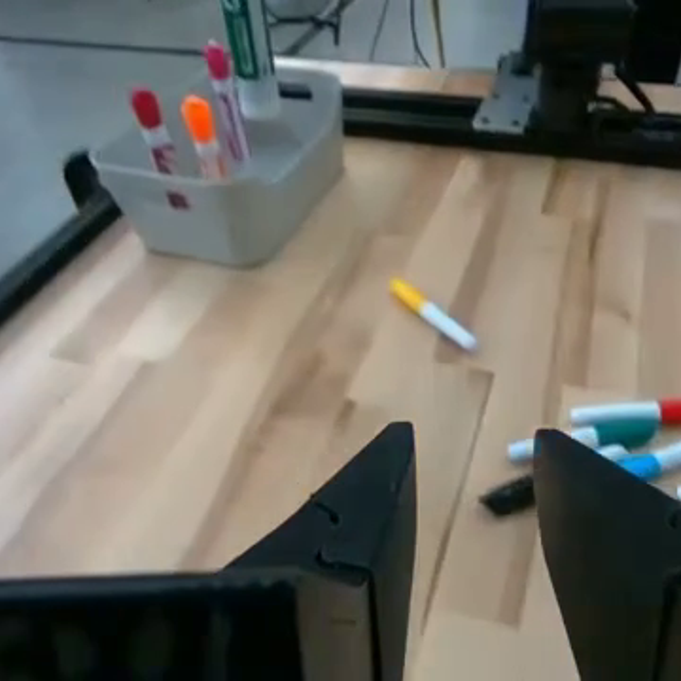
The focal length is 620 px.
Question: Scanning the photo from top to bottom, which of the orange marker at pixel (x=195, y=106) or the green-labelled marker at pixel (x=632, y=432) would you reach last?
Answer: the green-labelled marker

Question: Does the orange marker at pixel (x=195, y=106) lie within pixel columns width / 2 to width?
Answer: no

Question: Which side edge of the image, left or right, would the green-labelled marker at pixel (x=632, y=432) reach first if pushed sideways along the shortest route out?
Answer: right

Question: From the camera's view, would pushing the orange-capped white marker at pixel (x=405, y=292) on its right side make it slide toward the green-labelled marker at pixel (x=632, y=432)?
Answer: no

Question: If the gripper moved left, as seen from its wrist camera, would that carry it toward the orange marker at pixel (x=195, y=106)?
Answer: yes

Question: After rotating the image 180 degrees, would the orange-capped white marker at pixel (x=405, y=292) be shown higher than the green-labelled marker at pixel (x=632, y=432)?
Answer: no

